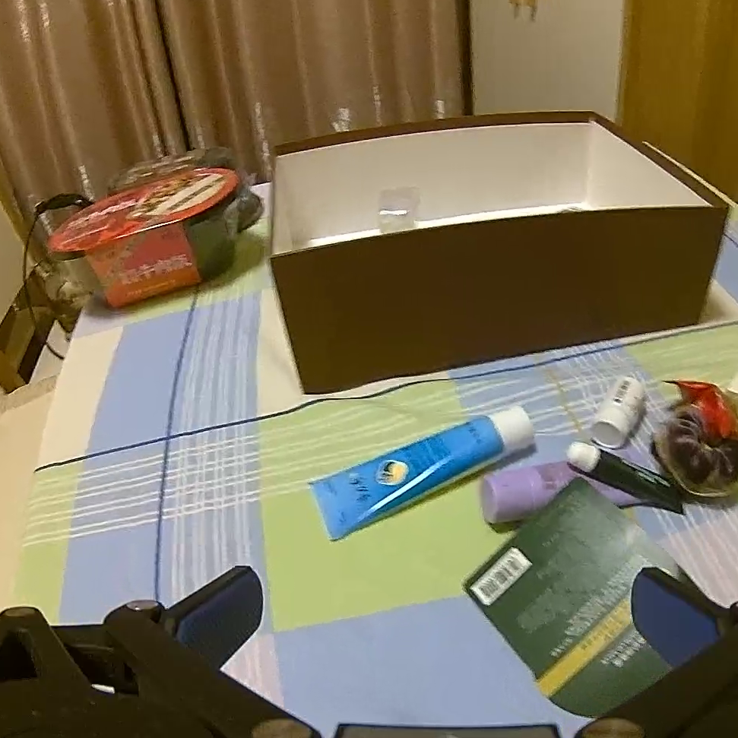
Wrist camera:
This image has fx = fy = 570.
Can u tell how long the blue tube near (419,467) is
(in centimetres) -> about 13.9 centimetres
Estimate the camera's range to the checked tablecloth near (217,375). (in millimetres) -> about 425 millimetres
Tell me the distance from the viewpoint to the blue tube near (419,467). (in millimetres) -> about 337 millimetres
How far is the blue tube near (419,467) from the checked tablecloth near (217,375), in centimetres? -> about 20.0 centimetres
